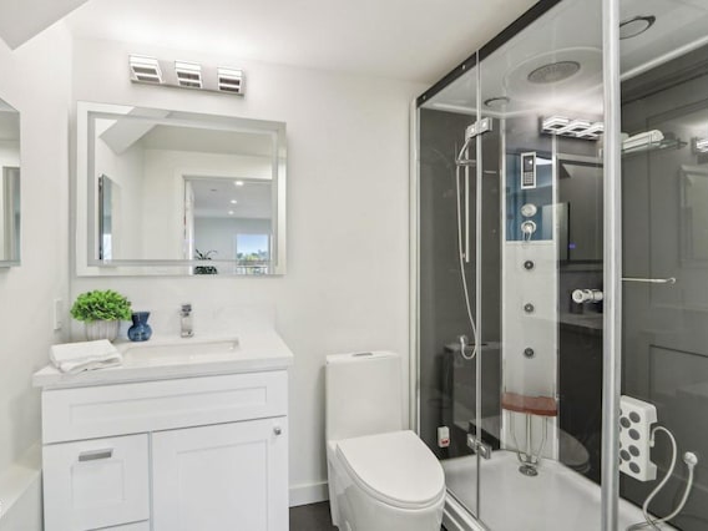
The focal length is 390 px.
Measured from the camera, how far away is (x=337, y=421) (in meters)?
2.05

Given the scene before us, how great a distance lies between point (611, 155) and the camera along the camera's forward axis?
121 cm

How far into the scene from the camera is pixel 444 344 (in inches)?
87.1

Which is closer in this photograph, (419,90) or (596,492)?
(596,492)

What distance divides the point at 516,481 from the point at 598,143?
1457 millimetres

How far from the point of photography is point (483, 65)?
1.85 m

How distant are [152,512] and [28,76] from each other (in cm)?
168

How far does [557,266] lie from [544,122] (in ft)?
1.95

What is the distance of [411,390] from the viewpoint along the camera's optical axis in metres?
2.39

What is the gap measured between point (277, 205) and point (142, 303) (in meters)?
0.84

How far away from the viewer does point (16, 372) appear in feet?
4.53

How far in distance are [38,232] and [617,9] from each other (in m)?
2.18

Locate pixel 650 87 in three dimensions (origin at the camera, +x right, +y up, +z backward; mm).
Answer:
(1007, 605, -1355)

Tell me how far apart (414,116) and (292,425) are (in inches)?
75.6

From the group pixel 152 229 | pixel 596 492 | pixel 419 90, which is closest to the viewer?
pixel 596 492

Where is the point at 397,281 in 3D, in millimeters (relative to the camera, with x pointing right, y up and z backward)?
(257, -94, -2363)

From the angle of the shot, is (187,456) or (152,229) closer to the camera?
(187,456)

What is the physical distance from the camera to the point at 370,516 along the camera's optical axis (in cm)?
154

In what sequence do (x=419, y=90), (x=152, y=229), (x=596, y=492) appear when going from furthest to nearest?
(x=419, y=90), (x=152, y=229), (x=596, y=492)

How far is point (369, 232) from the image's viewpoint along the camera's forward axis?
231cm

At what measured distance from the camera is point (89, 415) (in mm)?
1382

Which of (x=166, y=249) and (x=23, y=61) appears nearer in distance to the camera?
(x=23, y=61)

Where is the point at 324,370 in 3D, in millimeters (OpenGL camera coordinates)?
(-168, -597, -2218)
